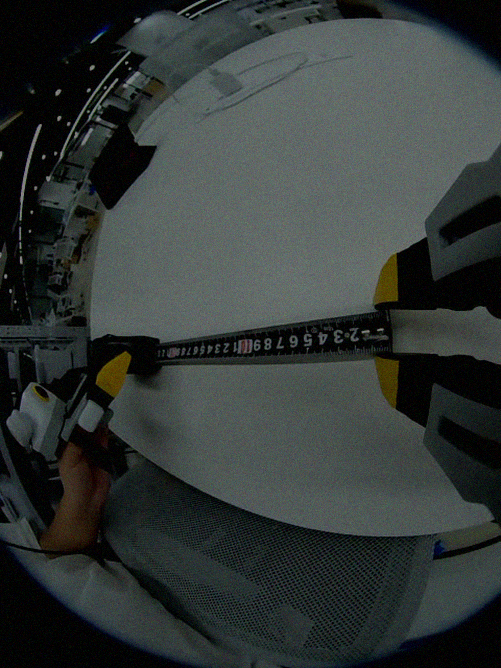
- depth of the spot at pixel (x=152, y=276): 25.5cm
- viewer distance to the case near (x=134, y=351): 21.9cm
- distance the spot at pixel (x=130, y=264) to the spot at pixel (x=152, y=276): 8.9cm
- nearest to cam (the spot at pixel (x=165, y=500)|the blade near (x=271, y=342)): The blade near (x=271, y=342)
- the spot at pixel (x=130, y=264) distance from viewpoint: 29.7cm
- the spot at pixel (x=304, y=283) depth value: 15.1cm
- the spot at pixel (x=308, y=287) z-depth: 15.0cm
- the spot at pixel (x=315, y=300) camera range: 14.7cm
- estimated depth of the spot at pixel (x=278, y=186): 16.3cm
